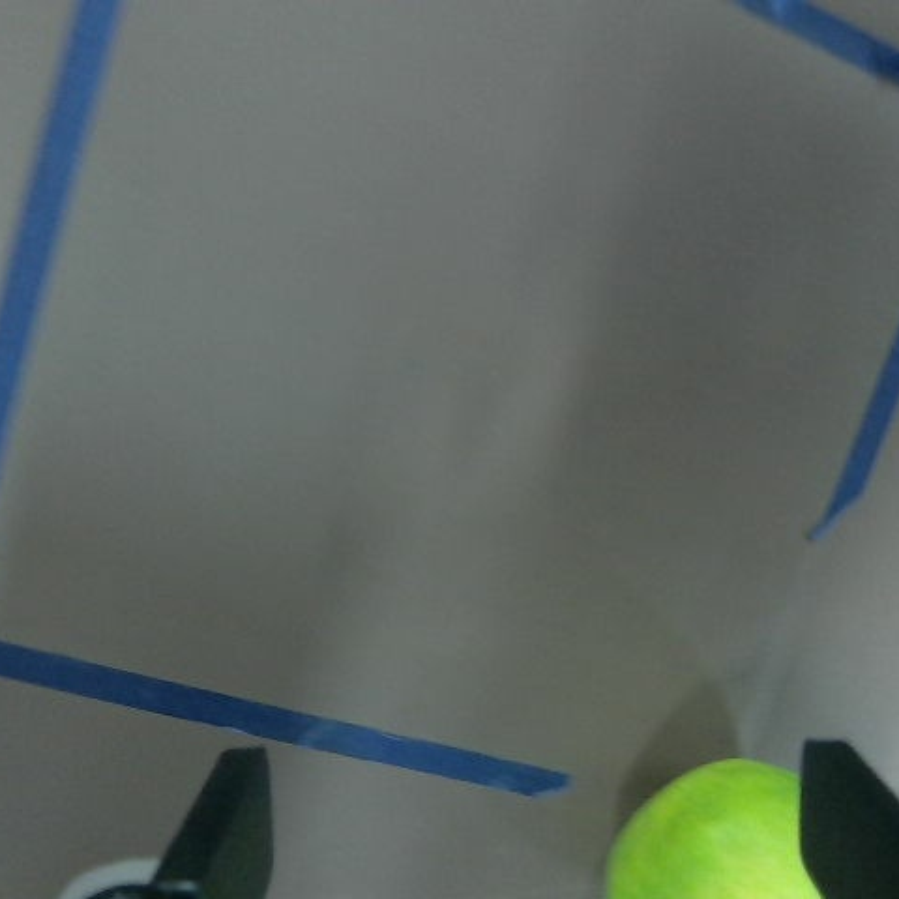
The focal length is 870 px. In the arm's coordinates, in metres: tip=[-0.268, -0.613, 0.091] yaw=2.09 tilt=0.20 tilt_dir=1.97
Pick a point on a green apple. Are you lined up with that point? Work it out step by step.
Green apple: at (720, 840)
Going straight down, the gripper lands at: (439, 603)
Gap right in the image ≈ 0.078 m
Gap up in the image ≈ -0.072 m
Image right, in the arm's axes = (cos(yaw), sin(yaw)) = (cos(2.09), sin(2.09)) = (-0.496, 0.868)
Image up, in the arm's axes = (-sin(yaw), cos(yaw)) = (-0.868, -0.496)
Move = gap right × image right + gap up × image up = 0.078 × (-0.496, 0.868) + (-0.072) × (-0.868, -0.496) = (0.024, 0.103) m
Goal = tip + move = (-0.268, -0.613) + (0.024, 0.103) = (-0.244, -0.510) m
Length of the move = √(0.024² + 0.103²) = 0.106 m
Lined up (within 0.02 m)? 0.106 ≥ 0.02, so no
